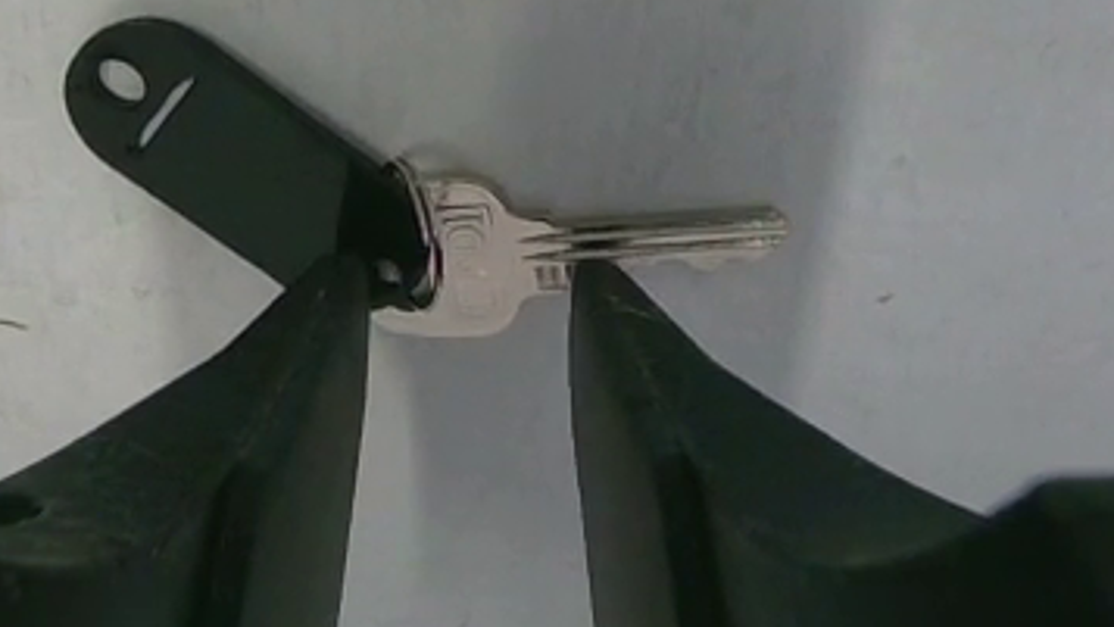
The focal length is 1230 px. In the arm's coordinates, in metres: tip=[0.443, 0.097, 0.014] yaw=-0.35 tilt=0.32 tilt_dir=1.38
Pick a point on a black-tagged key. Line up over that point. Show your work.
Black-tagged key: at (166, 107)
Spot straight below the gripper: (468, 261)
Error right in the picture ~ -0.036 m
Error up in the picture ~ 0.021 m
Picture right, in the arm's axes = (cos(yaw), sin(yaw)) = (cos(-0.35), sin(-0.35)) = (0.939, -0.343)
Picture up, in the arm's axes = (-sin(yaw), cos(yaw)) = (0.343, 0.939)
Move = error right * picture right + error up * picture up = -0.036 * (0.939, -0.343) + 0.021 * (0.343, 0.939) = (-0.027, 0.032) m
New position = tip + move = (0.443, 0.097) + (-0.027, 0.032) = (0.416, 0.129) m
Distance to move = sqrt((-0.027)**2 + 0.032**2) = 0.042 m
Lined up before moving (within 0.02 m)? 0.042 >= 0.02, so no
